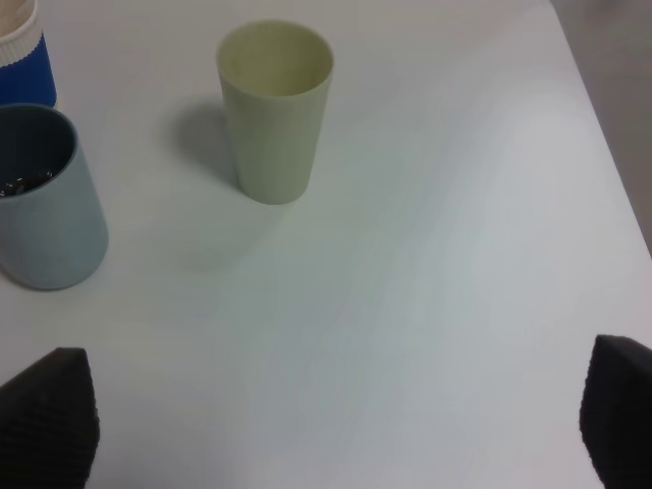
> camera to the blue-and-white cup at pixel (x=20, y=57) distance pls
416 mm
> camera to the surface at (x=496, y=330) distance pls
394 mm
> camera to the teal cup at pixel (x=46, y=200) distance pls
319 mm
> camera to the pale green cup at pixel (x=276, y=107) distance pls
354 mm
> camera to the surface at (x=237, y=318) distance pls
385 mm
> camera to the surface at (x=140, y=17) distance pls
562 mm
